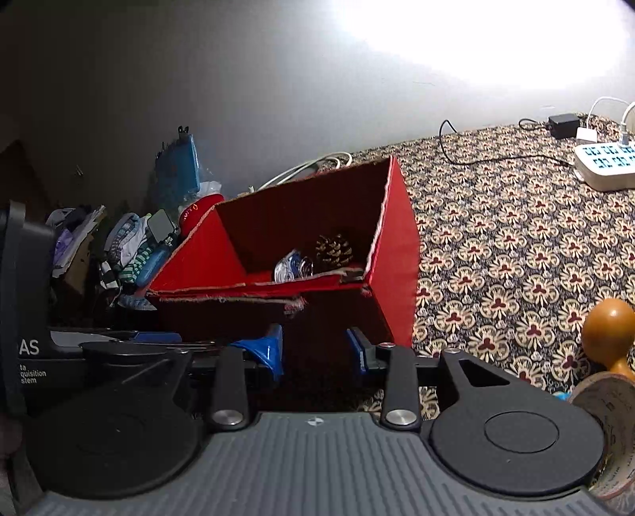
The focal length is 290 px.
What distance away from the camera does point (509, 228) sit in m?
0.31

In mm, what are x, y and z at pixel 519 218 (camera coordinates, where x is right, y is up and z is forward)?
(261, 53, 315)

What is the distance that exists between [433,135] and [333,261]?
426 mm

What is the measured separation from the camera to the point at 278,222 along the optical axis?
1.361 feet

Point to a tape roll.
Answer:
(611, 433)

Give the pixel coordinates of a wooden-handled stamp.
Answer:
(609, 337)

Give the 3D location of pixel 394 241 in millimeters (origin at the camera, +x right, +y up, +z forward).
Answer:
(65, 15, 244)

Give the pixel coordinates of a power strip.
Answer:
[607, 167]

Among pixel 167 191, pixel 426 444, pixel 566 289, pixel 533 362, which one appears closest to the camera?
pixel 426 444

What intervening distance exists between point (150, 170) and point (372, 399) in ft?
3.69

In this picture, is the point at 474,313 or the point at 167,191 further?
the point at 167,191

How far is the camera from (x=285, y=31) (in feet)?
1.72

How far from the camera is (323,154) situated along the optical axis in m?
0.73

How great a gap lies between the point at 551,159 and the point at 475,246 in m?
0.25

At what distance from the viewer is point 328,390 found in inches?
10.71

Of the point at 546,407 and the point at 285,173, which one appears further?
the point at 285,173

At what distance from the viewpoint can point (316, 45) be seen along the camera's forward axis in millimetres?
530

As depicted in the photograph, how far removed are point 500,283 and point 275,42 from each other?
2.187ft

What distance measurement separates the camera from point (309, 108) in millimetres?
653

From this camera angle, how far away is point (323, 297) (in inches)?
7.83
